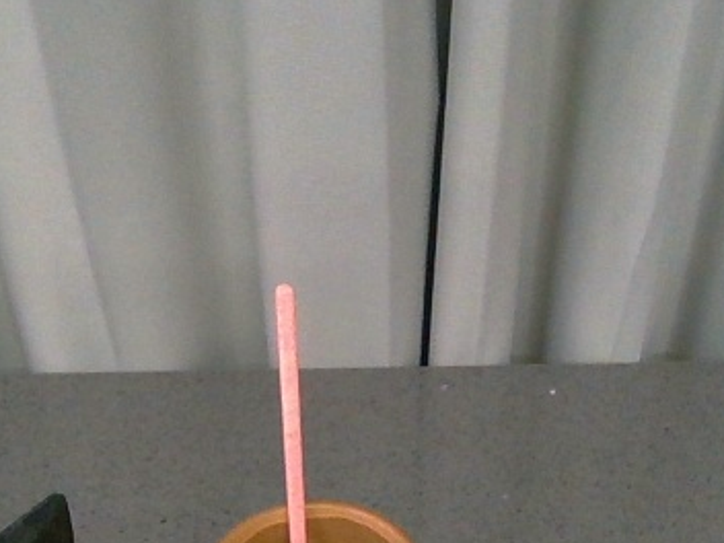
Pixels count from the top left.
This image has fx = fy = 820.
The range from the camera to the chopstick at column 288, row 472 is 0.31 m.
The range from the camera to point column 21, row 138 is 0.56 m.
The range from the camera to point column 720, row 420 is 0.59 m.
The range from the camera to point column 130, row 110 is 0.56 m.
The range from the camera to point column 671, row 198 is 0.61 m.
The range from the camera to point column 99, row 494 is 0.51 m.
